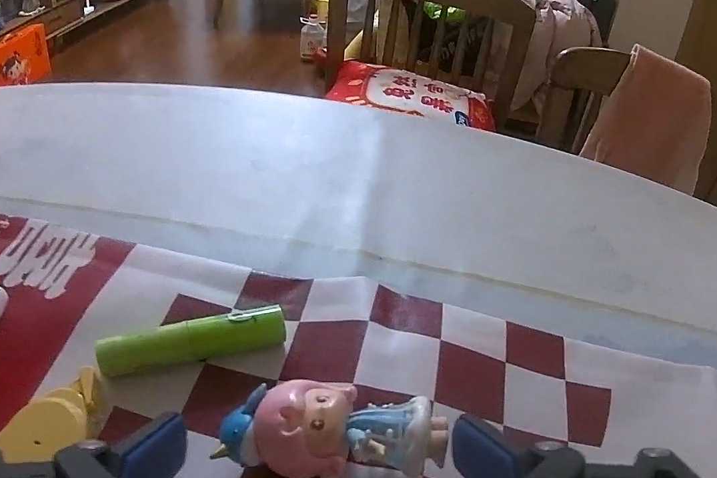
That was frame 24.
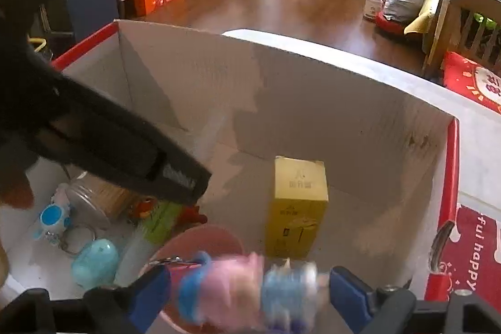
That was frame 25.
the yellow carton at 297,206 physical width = 3 centimeters
